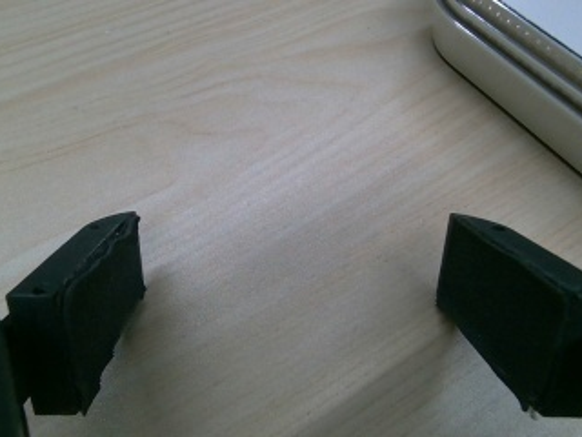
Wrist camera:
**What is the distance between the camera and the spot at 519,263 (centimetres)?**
That's 6.8 cm.

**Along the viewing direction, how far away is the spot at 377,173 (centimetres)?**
12.3 cm.

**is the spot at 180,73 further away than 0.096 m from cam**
Yes.

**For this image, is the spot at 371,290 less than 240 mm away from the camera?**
Yes.

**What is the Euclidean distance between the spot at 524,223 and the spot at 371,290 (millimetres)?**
Just about 52 mm.

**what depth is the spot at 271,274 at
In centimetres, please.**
I'd estimate 10.2 cm.

